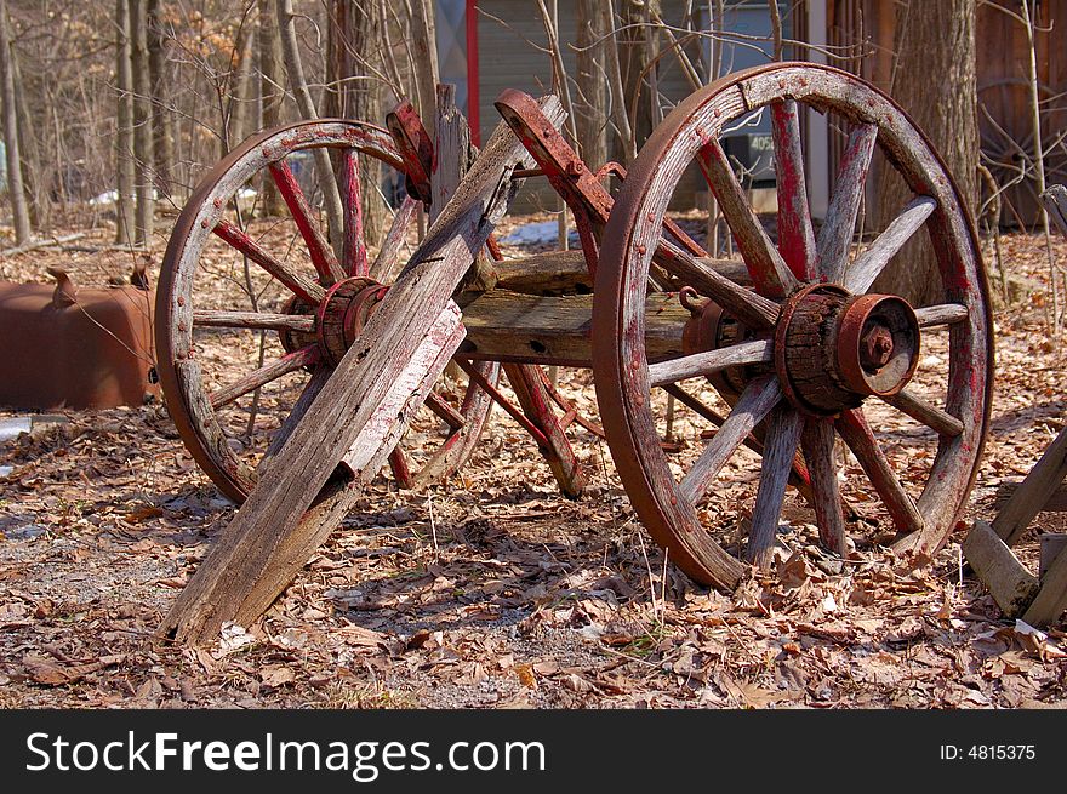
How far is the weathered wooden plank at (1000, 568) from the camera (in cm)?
357.4
